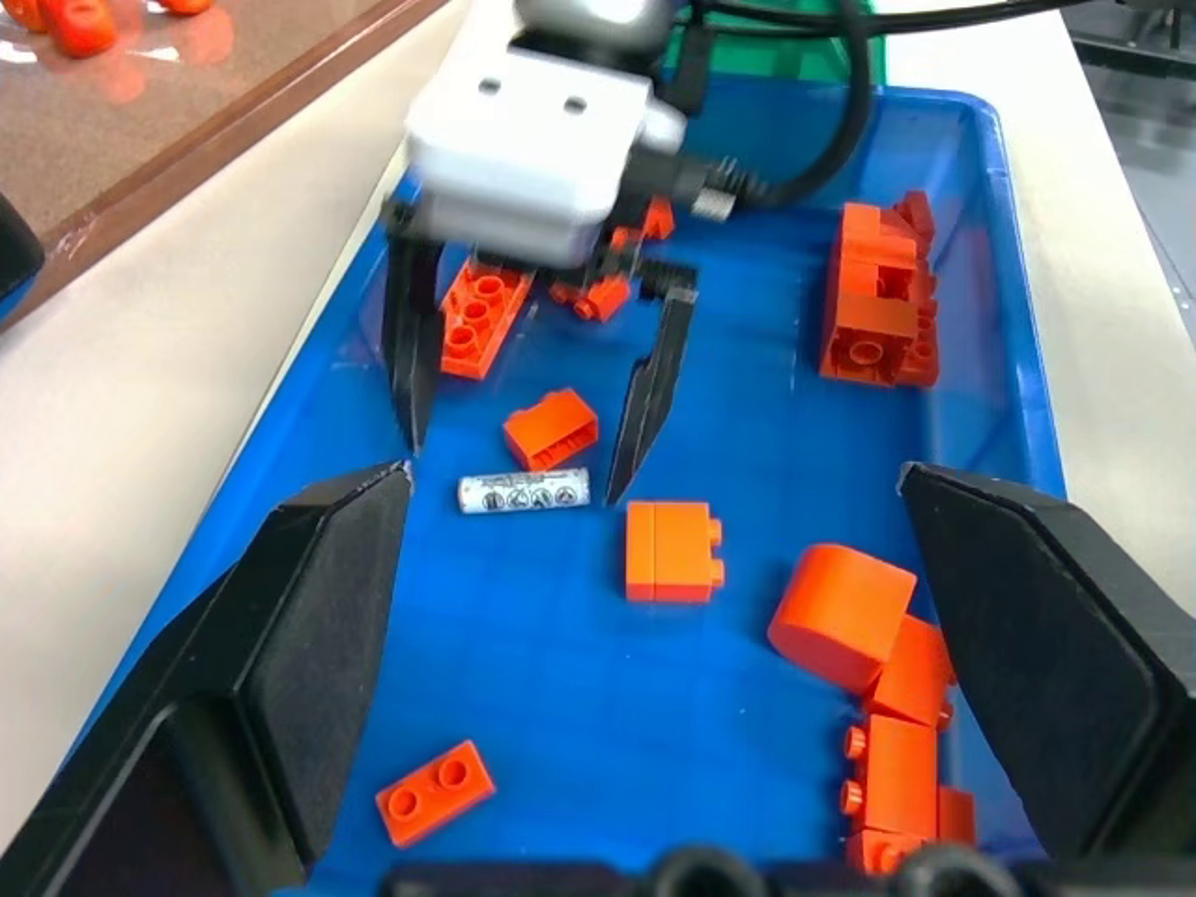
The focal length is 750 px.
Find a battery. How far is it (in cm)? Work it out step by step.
Pixel: (526, 494)
Opposite edges: (458, 496), (589, 486)
Apparent size = √((589 - 458)² + (496 - 486)²) = 131 px
Real size ≈ 4.2 cm
Distance = focal length × real size / apparent size = 750 × 4.2 / 131 = 24.0 cm
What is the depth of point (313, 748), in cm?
6.9
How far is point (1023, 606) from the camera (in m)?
0.075
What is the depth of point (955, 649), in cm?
8.9
